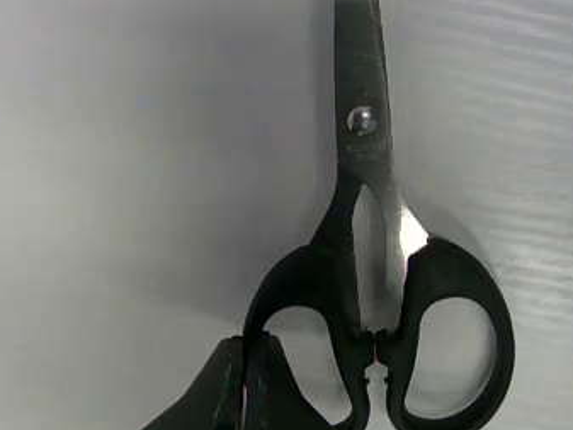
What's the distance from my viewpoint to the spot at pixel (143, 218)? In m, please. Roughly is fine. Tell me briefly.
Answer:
It's 0.15 m away.
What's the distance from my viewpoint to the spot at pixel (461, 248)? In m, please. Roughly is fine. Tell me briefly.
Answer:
It's 0.14 m away.
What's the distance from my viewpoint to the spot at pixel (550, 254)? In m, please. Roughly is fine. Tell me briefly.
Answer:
It's 0.14 m away.
